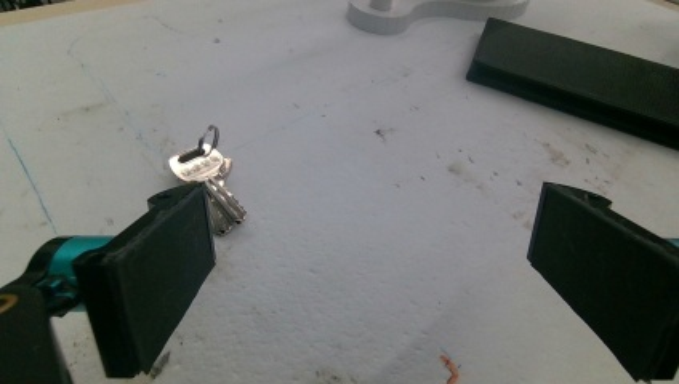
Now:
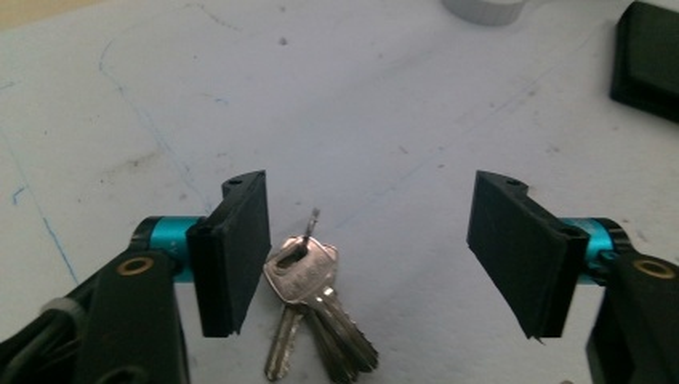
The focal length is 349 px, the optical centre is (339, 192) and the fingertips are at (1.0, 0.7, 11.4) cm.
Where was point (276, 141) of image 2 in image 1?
[199, 98]
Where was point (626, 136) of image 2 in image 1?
[473, 102]
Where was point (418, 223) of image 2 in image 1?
[298, 148]
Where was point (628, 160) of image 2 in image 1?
[471, 116]
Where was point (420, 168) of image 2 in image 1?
[307, 116]
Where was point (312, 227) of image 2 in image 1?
[216, 147]
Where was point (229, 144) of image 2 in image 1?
[162, 100]
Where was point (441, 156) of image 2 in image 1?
[325, 109]
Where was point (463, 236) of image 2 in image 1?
[332, 157]
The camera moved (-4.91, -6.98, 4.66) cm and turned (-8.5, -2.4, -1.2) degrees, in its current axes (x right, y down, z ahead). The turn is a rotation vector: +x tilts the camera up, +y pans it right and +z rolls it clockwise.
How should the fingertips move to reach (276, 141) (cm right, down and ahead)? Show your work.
In image 1: (199, 98)
Lens distortion: small
Without the rotation = (199, 98) rotated by (8.5, 2.4, 1.2) degrees = (211, 39)
Shift in y = 39 - 141 = -102 px
Pixels from centre = 39 - 192 = -153 px
Depth = (focal length * move down - pixels from centre * move ahead) / shift = (349 * (-6.98) - (-153) * 4.66) / (-102) = (-2436.02 - (-712.98)) / (-102) = -1723.04 / (-102) = 16.9 cm
Right of the camera = (x - centre x) * depth / focal length = (276 - 339) * 16.9 / 349 = -3.1 cm
Down from the camera = (y - centre y) * depth / focal length = (141 - 192) * 16.9 / 349 = -2.5 cm
From the fingertips = (right, down, depth) - fingertips = (-3.1, -2.5, 16.9) - (1.0, 0.7, 11.4) = (-4.1, -3.2, 5.5) cm
Between the fingers? no
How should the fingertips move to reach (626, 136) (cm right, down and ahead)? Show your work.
In image 1: (473, 102)
Lens distortion: small
Without the rotation = (473, 102) rotated by (8.5, 2.4, 1.2) degrees = (500, 45)
Shift in x = 500 - 626 = -126 px
Pixels from centre = 500 - 339 = 161 px
Depth = (focal length * move right - pixels from centre * move ahead) / shift = (349 * (-4.91) - 161 * 4.66) / (-126) = (-1713.59 - 750.26) / (-126) = -2463.85 / (-126) = 19.6 cm
Right of the camera ~ 16.3 cm
Down from the camera ~ -3.1 cm
From the fingertips = (right, down, depth) - fingertips = (16.3, -3.1, 19.6) - (1.0, 0.7, 11.4) = (15.3, -3.8, 8.2) cm
Between the fingers? no
